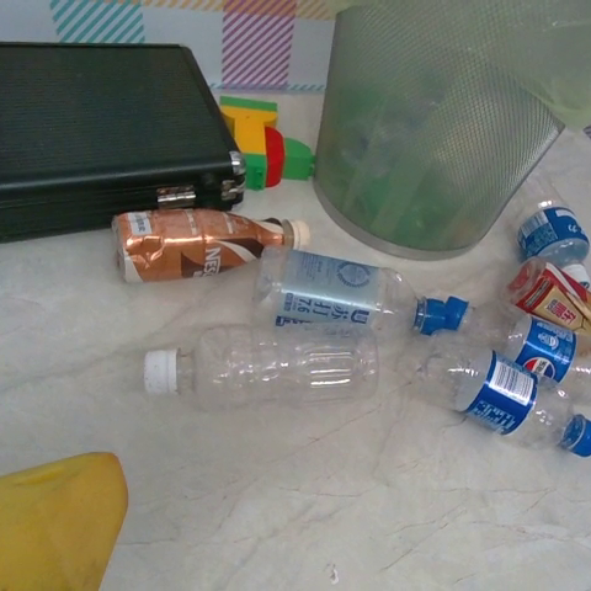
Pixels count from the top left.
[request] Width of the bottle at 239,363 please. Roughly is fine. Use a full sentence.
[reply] From the image, the width of the bottle at 239,363 is estimated at 5 cm.
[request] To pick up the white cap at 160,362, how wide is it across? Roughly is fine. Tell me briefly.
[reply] The width of the white cap at 160,362 is 2 cm.
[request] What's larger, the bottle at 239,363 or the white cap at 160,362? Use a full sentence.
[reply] Size-wise, of the bottle at 239,363 and the white cap at 160,362, the bigger one is the bottle.
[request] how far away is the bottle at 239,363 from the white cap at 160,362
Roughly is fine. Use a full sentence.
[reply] Between the white cap at 160,362 and the bottle at 239,363, the distance is 5 cm.
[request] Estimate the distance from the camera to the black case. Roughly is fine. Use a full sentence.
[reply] The distance from the camera to the black case is 41 cm.
